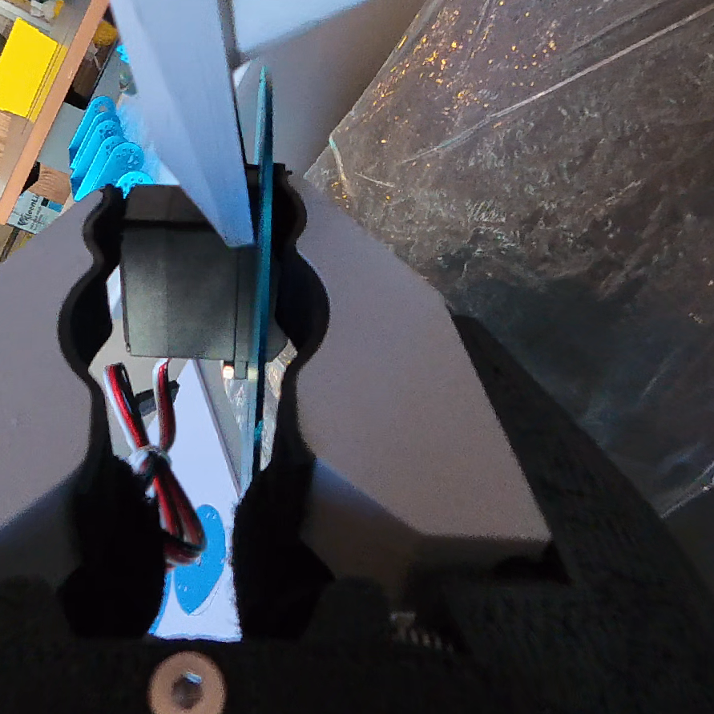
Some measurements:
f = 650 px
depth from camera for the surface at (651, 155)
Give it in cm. 15.0 cm
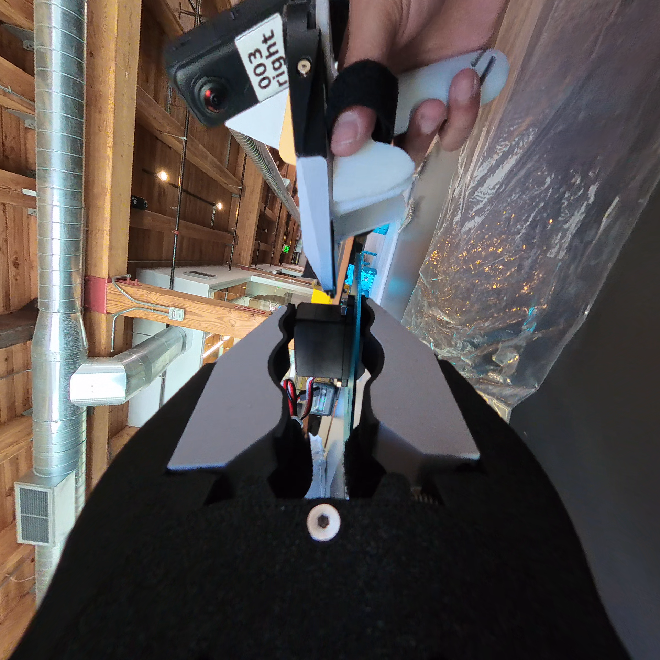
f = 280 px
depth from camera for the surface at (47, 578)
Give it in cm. 275.5 cm
